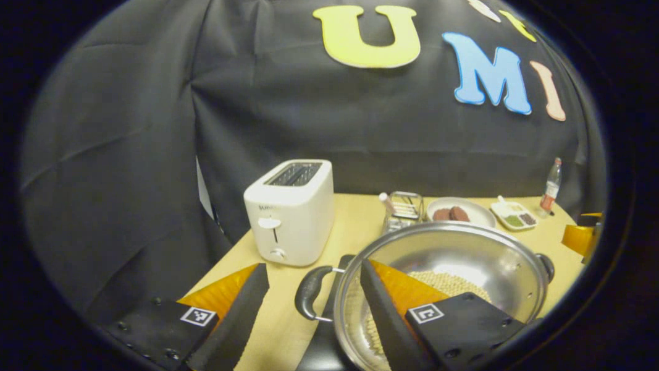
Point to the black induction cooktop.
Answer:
(322, 355)

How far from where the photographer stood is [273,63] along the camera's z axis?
19.60 inches

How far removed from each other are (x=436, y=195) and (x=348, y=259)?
0.454 m

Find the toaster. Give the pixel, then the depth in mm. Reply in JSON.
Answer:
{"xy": [291, 210], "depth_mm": 283}

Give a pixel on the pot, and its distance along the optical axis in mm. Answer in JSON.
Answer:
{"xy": [445, 282], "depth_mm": 223}

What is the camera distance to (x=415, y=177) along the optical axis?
0.594 metres

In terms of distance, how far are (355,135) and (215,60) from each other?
0.598 m

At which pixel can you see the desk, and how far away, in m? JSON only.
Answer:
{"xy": [346, 226], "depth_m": 0.490}

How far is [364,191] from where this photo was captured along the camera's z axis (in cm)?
64.4

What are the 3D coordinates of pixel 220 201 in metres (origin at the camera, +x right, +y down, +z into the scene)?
(-0.461, 0.079, 0.743)

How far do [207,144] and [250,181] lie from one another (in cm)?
23.8

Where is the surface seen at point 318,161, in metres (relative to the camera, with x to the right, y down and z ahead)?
(-0.026, -0.065, 0.460)

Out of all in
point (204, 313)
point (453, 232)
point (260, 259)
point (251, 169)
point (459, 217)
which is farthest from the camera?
point (251, 169)

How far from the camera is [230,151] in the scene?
0.641m

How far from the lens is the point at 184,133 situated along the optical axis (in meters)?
0.556

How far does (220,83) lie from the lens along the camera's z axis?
531 millimetres

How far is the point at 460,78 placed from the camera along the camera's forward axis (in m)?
0.434

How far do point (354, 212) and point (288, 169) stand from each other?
0.244m

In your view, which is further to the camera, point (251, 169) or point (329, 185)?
point (251, 169)

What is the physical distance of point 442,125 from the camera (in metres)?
0.509

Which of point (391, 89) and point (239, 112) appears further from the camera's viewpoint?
point (239, 112)
